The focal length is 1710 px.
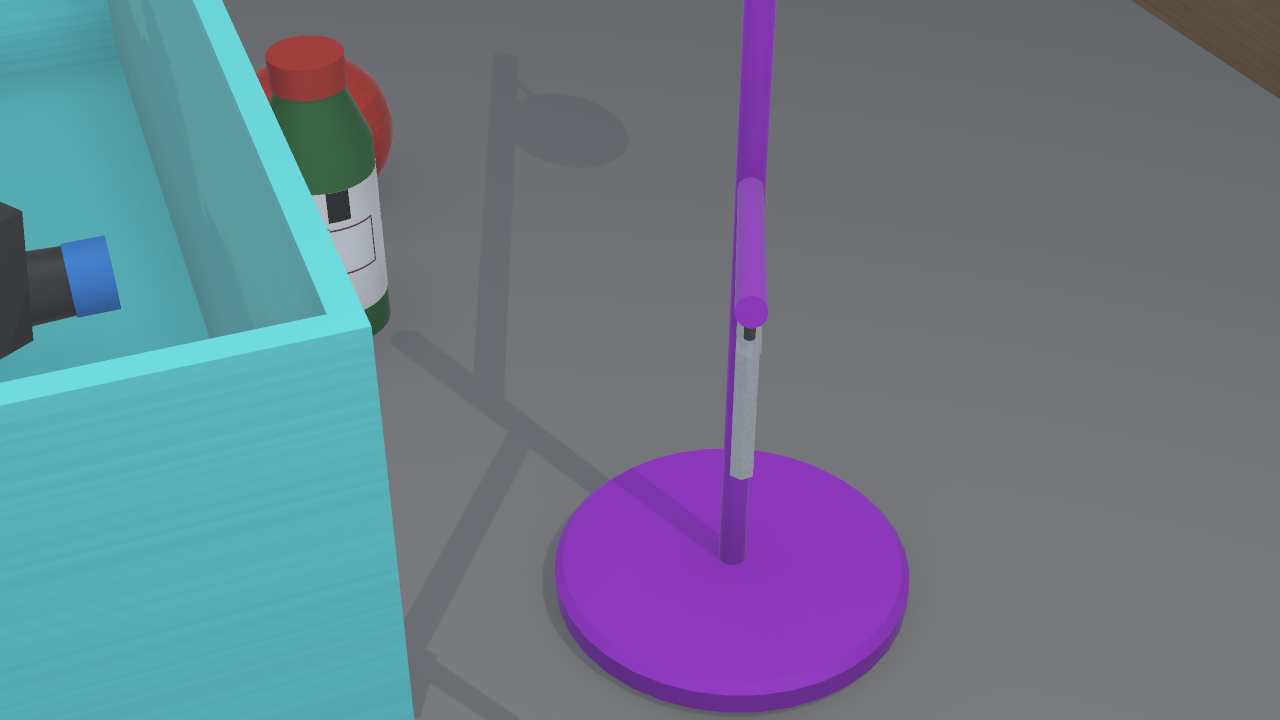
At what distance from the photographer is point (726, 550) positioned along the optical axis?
585mm

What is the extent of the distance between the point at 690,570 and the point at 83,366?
290 millimetres

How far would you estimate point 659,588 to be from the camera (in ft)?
1.900

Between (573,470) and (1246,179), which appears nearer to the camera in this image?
(573,470)

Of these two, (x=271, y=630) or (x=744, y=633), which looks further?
(x=744, y=633)

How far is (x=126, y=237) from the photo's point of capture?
0.774 m

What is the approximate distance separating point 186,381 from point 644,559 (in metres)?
0.276

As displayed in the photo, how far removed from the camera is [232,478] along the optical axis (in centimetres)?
35.5

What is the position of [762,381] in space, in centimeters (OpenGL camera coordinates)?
(5.0, -0.9, -69.5)

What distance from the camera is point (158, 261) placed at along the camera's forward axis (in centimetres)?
75.8

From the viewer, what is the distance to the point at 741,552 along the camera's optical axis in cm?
58.6

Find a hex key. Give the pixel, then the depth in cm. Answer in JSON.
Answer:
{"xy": [745, 403], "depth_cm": 41.3}

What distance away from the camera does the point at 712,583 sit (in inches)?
22.88

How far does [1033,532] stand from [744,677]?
13.9cm

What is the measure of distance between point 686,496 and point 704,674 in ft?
0.283

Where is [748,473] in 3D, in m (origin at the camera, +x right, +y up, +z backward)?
(0.027, -0.028, -0.425)

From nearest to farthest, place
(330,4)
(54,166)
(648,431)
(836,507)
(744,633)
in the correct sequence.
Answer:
(744,633)
(836,507)
(648,431)
(54,166)
(330,4)

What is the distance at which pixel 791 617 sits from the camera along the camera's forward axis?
568 millimetres
